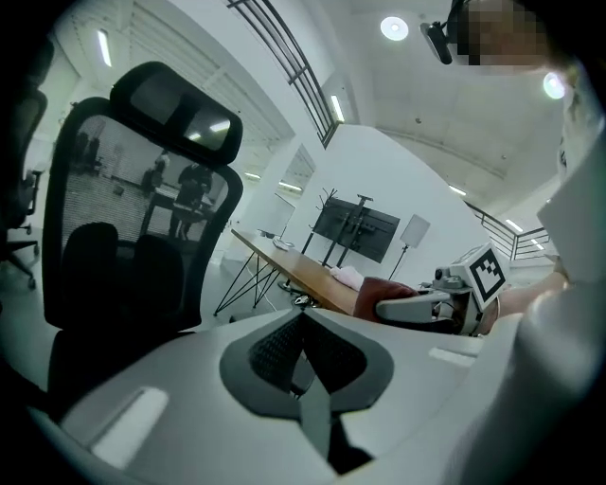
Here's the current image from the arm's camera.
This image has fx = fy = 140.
Estimate the camera's range to the point at [362, 112]. (in m) 3.30
Estimate the camera's range to the point at [336, 123]. (in m) 2.94
Estimate the camera's range to the point at [384, 251]. (in m) 1.74
Estimate the camera's range to the point at [192, 125]. (in m) 0.24
Estimate the camera's range to the point at [262, 203]. (in m) 2.18
